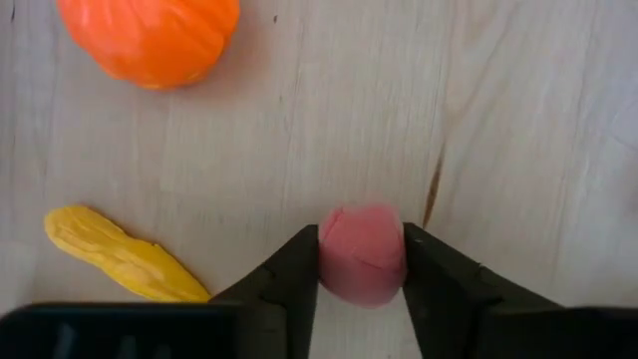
Judging by depth only, is point (219, 126) nearer to the viewer than the tangerine located at (150, 40)?
Answer:
no
distance from the tangerine located at (150, 40) to point (441, 27), in cm? Roughly is fine. Digits only.
Answer:
9
What's the depth to point (489, 276), in cm? Roughly is fine. Digits only.
Answer:
7
How far does point (489, 276) sit from point (509, 151), in cm? Roughly is fine. Digits only.
Answer:
6
distance camera point (441, 27)
Use cm. Roughly is fine. Digits only.
Answer:
11
